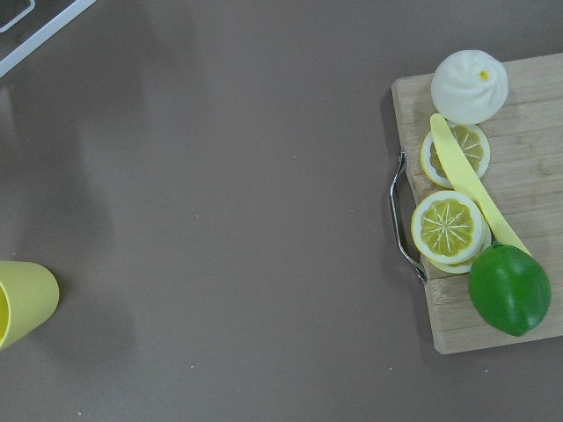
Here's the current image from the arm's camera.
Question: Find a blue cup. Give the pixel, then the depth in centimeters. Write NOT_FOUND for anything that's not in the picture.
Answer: NOT_FOUND

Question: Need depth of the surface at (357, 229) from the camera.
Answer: 36.3 centimetres

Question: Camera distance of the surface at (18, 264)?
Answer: 32.9 centimetres

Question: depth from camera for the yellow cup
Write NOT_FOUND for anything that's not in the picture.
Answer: 29.7 centimetres

